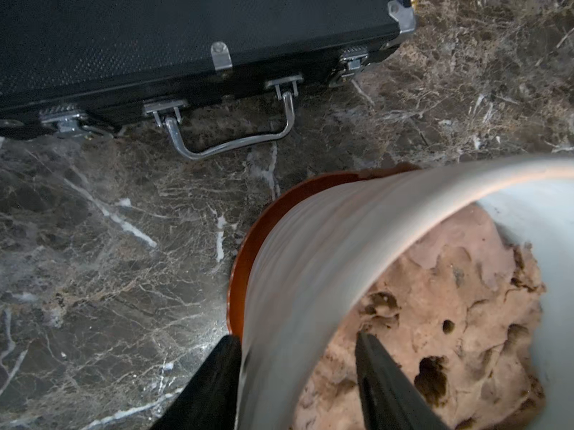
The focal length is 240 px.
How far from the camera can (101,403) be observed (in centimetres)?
21.8

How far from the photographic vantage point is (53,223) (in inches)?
8.00

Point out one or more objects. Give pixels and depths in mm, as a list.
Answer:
- flat black case (146, 48): 150 mm

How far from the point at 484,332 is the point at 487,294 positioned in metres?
0.021

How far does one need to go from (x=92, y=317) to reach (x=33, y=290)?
47 millimetres

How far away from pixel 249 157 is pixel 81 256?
0.158 meters

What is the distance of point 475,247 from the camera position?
0.133m

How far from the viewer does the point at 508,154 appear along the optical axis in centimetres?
27.3

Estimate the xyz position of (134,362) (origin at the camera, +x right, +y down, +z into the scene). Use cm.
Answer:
(-13.2, 12.0, 22.0)

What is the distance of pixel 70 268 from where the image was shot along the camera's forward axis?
0.207 m

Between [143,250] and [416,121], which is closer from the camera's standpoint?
[143,250]

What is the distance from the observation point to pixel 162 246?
0.714 feet

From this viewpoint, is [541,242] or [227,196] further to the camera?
[227,196]

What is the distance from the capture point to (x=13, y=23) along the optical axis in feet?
0.455

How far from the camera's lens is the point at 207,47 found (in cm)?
15.5

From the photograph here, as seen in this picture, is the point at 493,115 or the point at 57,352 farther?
the point at 493,115

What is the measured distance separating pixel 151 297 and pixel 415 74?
32.9 cm

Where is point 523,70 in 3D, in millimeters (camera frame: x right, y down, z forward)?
(280, -160, 267)
